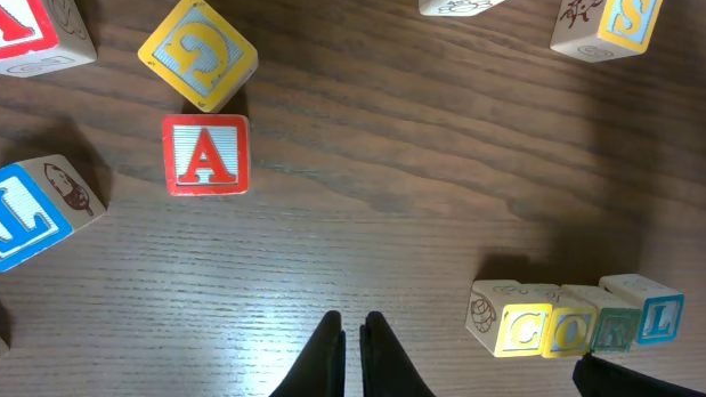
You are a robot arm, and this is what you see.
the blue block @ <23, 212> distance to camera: 12.8 cm.
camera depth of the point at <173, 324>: 17.9 cm.
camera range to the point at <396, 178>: 19.0 cm.
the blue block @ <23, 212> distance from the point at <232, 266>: 8.2 cm.
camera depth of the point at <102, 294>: 16.8 cm.
